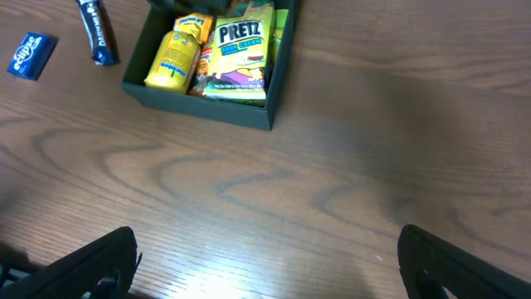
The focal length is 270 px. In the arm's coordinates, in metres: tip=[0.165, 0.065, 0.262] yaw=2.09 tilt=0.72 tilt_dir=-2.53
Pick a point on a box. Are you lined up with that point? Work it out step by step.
Box: pixel (251, 116)
Going straight down, the gripper lands at: (280, 233)
Error right in the picture ≈ -0.034 m
Error up in the picture ≈ 0.145 m
Picture right, in the arm's axes = (cos(yaw), sin(yaw)) = (cos(2.09), sin(2.09)) = (-0.496, 0.868)
Picture up, in the arm's axes = (-sin(yaw), cos(yaw)) = (-0.868, -0.496)
Move = error right · picture right + error up · picture up = -0.034 · (-0.496, 0.868) + 0.145 · (-0.868, -0.496) = (-0.109, -0.101) m
Goal = tip + move = (0.165, 0.065) + (-0.109, -0.101) = (0.056, -0.036) m
Length of the move = √((-0.109)² + (-0.101)²) = 0.149 m
Lined up (within 0.02 m)? 0.149 ≥ 0.02, so no
